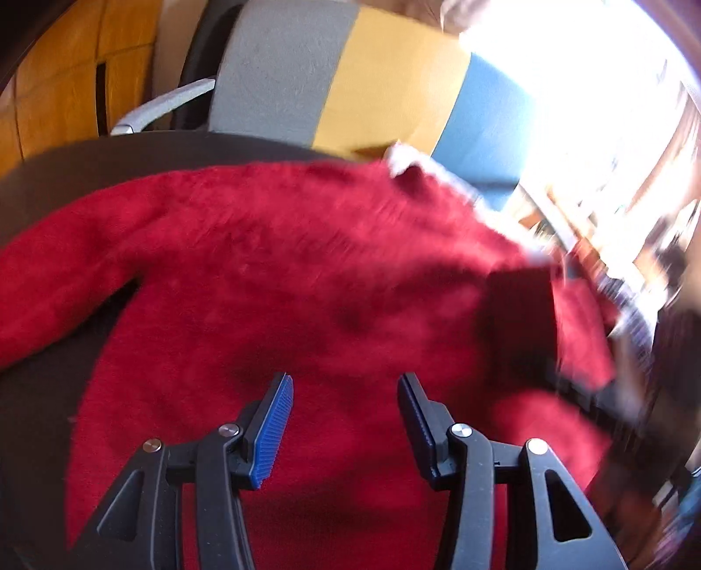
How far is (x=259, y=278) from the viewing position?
0.167 metres

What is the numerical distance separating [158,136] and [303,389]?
0.397m

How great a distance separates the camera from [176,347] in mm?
131

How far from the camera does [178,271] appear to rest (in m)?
0.156

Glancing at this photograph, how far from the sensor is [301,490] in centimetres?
11.0

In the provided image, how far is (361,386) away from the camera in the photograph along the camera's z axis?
0.147 m

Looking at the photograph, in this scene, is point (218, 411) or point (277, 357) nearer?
point (218, 411)

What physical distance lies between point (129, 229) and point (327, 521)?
0.240 m

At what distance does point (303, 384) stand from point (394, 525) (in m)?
0.095

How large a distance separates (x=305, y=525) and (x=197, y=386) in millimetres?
91

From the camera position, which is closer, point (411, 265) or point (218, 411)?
point (218, 411)

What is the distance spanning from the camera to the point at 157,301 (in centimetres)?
14.2

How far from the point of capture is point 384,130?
28.51 inches

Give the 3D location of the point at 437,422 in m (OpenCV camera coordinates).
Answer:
(0.031, 0.039, 0.080)

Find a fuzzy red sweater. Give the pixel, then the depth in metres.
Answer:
(281, 272), 0.173 metres

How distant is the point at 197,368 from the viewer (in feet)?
0.421

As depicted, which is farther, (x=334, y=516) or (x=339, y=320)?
(x=339, y=320)

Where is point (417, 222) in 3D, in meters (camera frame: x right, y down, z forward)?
(0.075, -0.084, 0.261)

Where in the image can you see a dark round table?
[53, 184]
